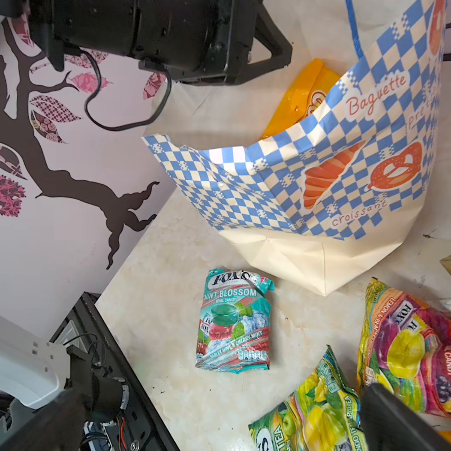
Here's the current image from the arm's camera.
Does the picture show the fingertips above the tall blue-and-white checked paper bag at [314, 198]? no
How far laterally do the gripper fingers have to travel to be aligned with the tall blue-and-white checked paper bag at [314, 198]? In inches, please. right by 3.2 in
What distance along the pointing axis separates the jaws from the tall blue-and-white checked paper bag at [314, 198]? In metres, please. 0.168 m
